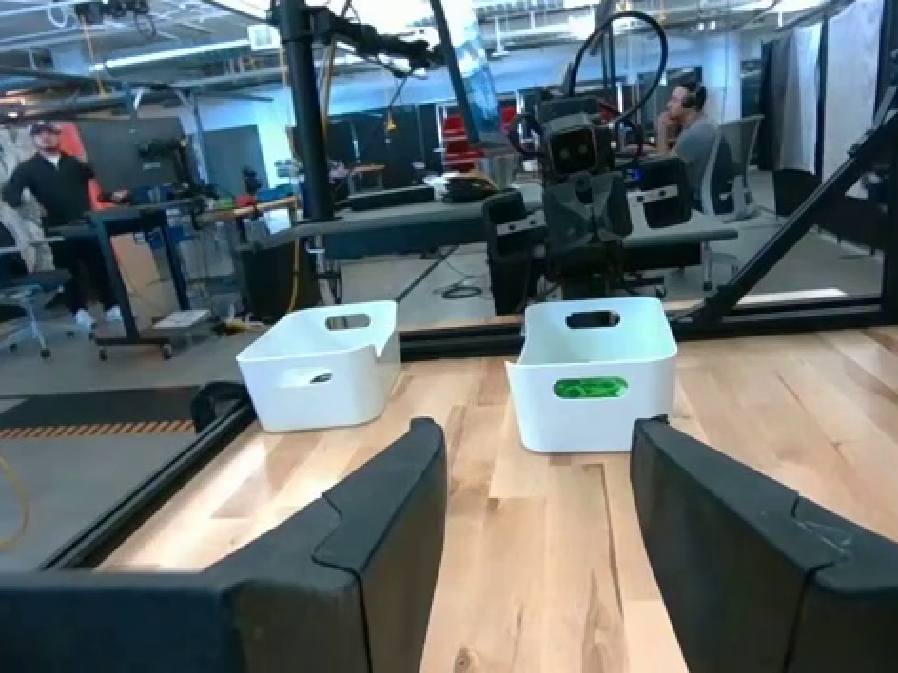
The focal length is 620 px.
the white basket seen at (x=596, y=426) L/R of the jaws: right
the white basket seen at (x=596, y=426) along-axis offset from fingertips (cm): 34.7
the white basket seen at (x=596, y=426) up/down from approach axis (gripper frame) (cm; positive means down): 18.2
